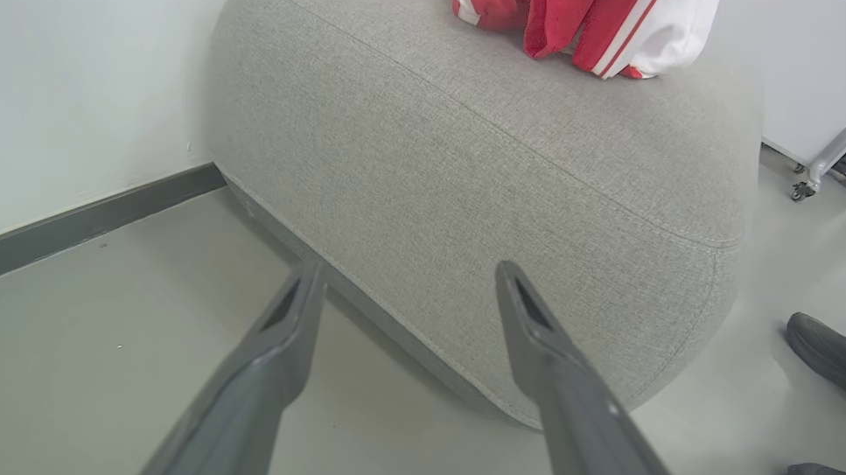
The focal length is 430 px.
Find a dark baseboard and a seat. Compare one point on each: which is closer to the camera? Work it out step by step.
Dark baseboard: at (19, 248), depth ≈ 47.5 cm
Seat: at (457, 153), depth ≈ 33.9 cm
Compare the depths: 33.9 < 47.5
Closer to the camera: seat
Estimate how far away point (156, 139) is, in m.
0.536
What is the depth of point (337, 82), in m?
0.373
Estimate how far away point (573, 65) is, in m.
0.386
